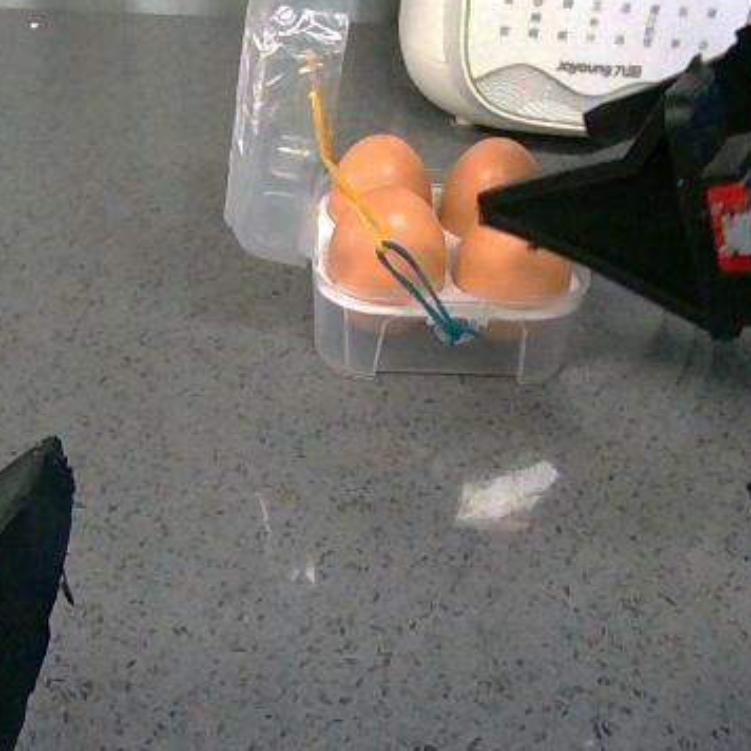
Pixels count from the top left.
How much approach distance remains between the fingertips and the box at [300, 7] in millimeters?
175 millimeters.
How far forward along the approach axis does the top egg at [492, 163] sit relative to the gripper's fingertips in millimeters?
232 millimeters.
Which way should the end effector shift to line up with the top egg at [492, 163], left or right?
Right.
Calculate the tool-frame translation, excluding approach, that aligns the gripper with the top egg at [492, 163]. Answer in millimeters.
Right 51 millimeters and down 51 millimeters.
